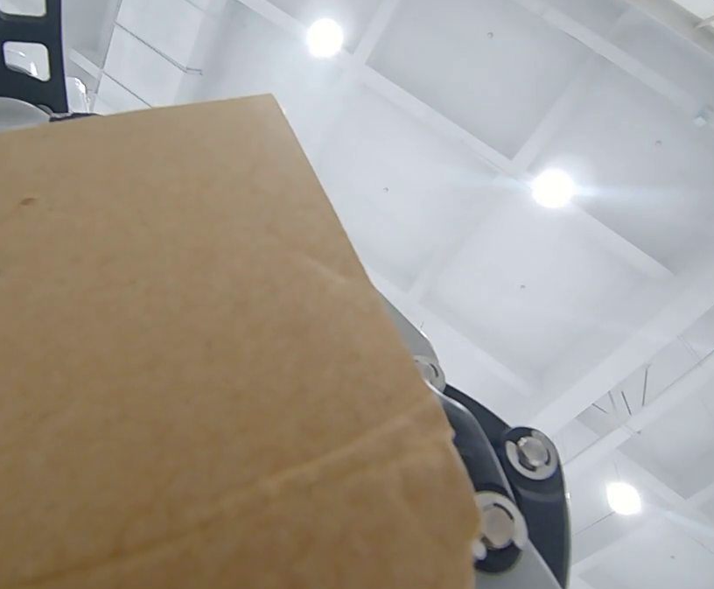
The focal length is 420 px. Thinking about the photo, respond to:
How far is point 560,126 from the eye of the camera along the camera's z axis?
487.6 cm

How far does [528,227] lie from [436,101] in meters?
2.023

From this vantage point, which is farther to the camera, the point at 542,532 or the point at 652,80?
the point at 652,80

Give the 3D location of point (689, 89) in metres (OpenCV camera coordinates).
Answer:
(3.488, -2.116, 4.157)

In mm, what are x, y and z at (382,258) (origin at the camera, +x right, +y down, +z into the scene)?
(384, -535, 6260)

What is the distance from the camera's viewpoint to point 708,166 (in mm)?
4471

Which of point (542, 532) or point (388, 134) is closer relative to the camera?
point (542, 532)

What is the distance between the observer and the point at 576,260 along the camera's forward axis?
542.5cm

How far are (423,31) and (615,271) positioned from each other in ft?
12.638

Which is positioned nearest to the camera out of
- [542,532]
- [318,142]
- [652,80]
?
[542,532]

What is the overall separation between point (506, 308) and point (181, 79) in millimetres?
5853

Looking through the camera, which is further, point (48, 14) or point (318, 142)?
point (318, 142)

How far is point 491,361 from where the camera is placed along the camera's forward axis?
242.88 inches

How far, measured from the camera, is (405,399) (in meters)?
0.059

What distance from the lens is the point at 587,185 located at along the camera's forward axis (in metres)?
5.055

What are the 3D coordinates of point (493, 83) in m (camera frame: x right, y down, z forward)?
(1.691, -2.592, 4.965)

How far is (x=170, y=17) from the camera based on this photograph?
5.497m

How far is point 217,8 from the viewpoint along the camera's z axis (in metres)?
5.371

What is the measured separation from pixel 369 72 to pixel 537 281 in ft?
11.791

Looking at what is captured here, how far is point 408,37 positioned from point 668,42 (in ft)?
9.299

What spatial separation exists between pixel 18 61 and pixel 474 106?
5.726 metres

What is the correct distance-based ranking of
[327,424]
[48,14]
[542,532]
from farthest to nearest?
[48,14] → [542,532] → [327,424]

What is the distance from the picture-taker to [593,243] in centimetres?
526.3
